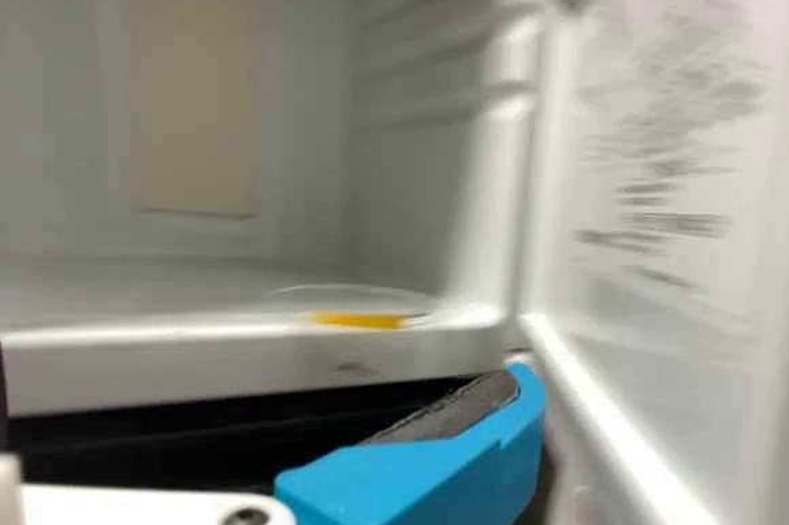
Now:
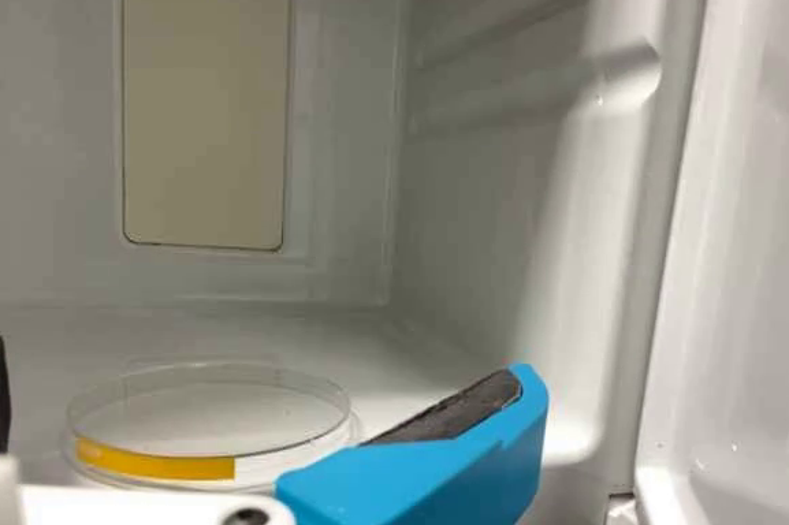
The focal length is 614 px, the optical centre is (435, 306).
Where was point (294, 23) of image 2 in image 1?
[262, 40]
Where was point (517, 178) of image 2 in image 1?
[442, 159]
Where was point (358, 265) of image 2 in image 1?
[313, 229]
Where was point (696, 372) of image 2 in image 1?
[548, 259]
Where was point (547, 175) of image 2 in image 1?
[463, 157]
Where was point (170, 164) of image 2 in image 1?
[166, 147]
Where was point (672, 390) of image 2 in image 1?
[537, 272]
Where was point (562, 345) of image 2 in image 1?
[476, 263]
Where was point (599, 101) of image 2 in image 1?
[494, 112]
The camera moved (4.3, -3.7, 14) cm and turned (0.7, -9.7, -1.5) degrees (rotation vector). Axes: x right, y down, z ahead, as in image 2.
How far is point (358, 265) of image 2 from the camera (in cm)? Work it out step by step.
Same point in image 1: (313, 229)
Lens distortion: small
Without the rotation = (313, 229) rotated by (-0.7, 9.7, 1.5) degrees = (421, 236)
Shift in x = 421 − 358 = 63 px
Pixels from centre = 421 − 435 = -14 px
Depth = (focal length × move right − pixels from centre × move ahead) ÷ shift = (614 × 4.3 − (-14) × 14) ÷ 63 = (2640.2 − (-196)) ÷ 63 = 2836.2 ÷ 63 = 45.0 cm
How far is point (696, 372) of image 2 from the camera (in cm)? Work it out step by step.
Same point in image 1: (548, 259)
Lens distortion: small
Without the rotation = (548, 259) rotated by (-0.7, 9.7, 1.5) degrees = (661, 269)
Shift in y = 269 − 372 = -103 px
Pixels from centre = 269 − 306 = -37 px
Depth = (focal length × move down − pixels from centre × move ahead) ÷ shift = (614 × (-3.7) − (-37) × 14) ÷ (-103) = (-2271.8 − (-518)) ÷ (-103) = -1753.8 ÷ (-103) = 17.0 cm
